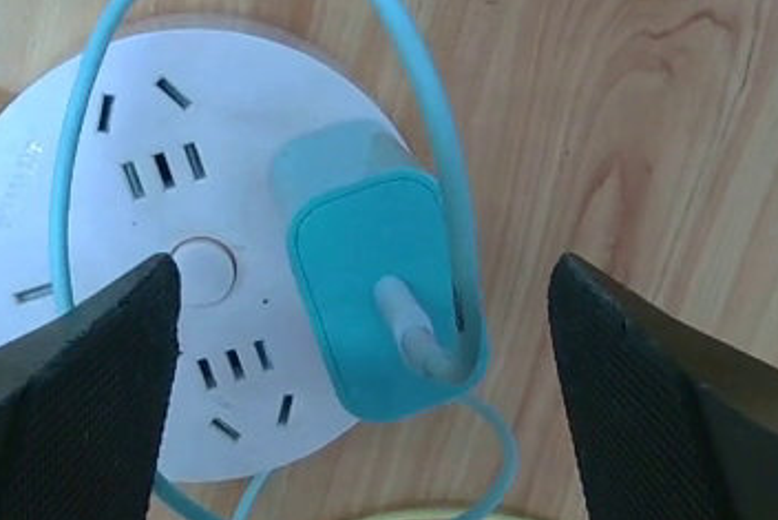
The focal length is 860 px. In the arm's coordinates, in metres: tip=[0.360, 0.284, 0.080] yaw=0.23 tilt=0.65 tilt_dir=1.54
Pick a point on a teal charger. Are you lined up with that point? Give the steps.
Teal charger: at (363, 206)
Spot straight below the gripper: (364, 287)
Gap right in the picture ≈ -0.002 m
Gap up in the picture ≈ 0.018 m
Picture right, in the arm's axes = (cos(yaw), sin(yaw)) = (cos(0.23), sin(0.23)) = (0.974, 0.228)
Picture up, in the arm's axes = (-sin(yaw), cos(yaw)) = (-0.228, 0.974)
Move = gap right · picture right + gap up · picture up = -0.002 · (0.974, 0.228) + 0.018 · (-0.228, 0.974) = (-0.006, 0.017) m
Goal = tip + move = (0.360, 0.284) + (-0.006, 0.017) = (0.354, 0.301) m
Length of the move = √((-0.006)² + 0.017²) = 0.018 m
Lined up (within 0.02 m)? 0.018 < 0.02, so yes
